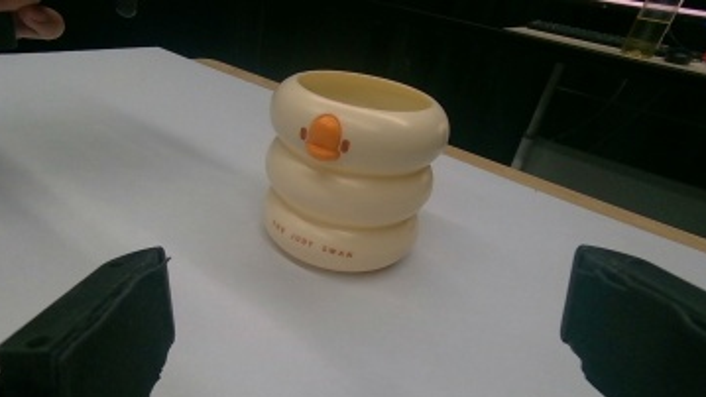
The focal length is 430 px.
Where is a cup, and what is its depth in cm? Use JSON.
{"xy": [360, 128], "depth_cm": 20.5}
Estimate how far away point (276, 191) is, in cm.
25.2
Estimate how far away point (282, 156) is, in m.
0.238
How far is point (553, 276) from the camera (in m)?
0.297
